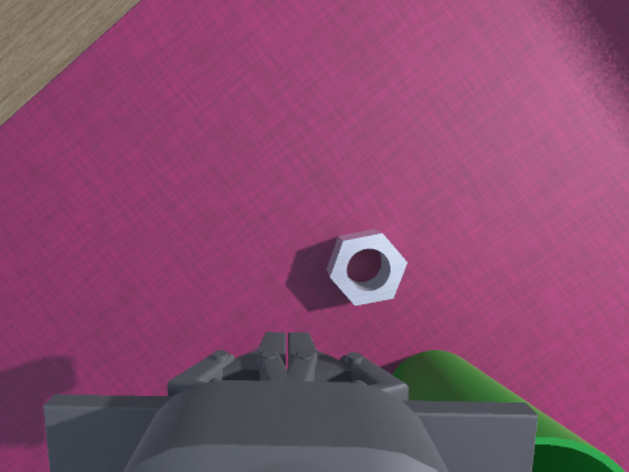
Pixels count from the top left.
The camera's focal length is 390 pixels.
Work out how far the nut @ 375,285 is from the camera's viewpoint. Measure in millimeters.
233 millimeters
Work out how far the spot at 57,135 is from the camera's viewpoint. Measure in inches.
9 inches
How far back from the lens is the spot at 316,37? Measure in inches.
9 inches
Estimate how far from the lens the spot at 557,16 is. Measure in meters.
0.23 meters
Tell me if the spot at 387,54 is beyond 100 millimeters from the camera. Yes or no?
Yes
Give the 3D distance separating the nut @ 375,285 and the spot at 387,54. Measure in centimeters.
13 centimeters
